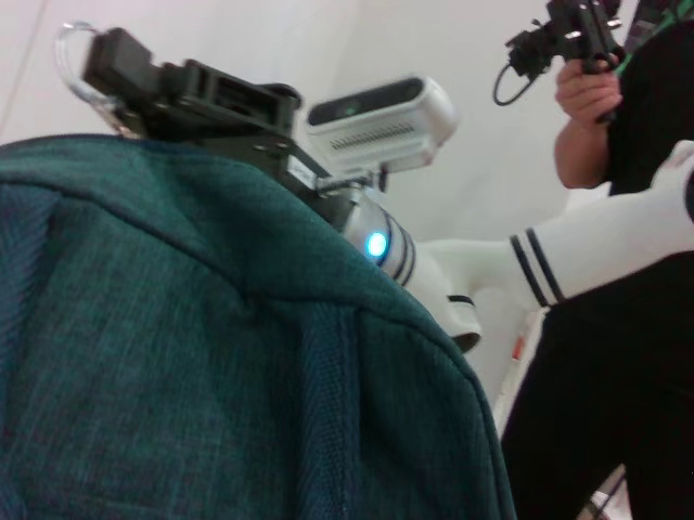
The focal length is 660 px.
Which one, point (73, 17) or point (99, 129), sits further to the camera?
point (99, 129)

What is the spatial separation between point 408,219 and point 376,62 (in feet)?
1.230

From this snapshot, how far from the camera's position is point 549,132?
5.078ft

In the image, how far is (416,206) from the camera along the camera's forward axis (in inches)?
61.85

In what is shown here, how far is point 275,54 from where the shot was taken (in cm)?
116.8

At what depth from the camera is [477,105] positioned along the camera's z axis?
154.9 centimetres

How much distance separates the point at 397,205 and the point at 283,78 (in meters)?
0.457

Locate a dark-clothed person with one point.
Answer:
(607,358)

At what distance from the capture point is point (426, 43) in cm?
154.3

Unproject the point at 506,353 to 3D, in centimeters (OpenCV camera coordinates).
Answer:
(41.3, 22.6, 164.3)

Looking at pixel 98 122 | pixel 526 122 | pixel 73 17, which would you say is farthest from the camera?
pixel 526 122

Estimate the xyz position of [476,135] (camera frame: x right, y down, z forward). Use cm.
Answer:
(32.0, -29.9, 155.6)

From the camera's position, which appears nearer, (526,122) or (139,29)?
(139,29)

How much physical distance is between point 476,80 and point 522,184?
10.46 inches

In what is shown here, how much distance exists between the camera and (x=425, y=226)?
157.0 centimetres

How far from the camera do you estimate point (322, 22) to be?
1.344 m

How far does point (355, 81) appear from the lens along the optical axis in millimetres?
1557
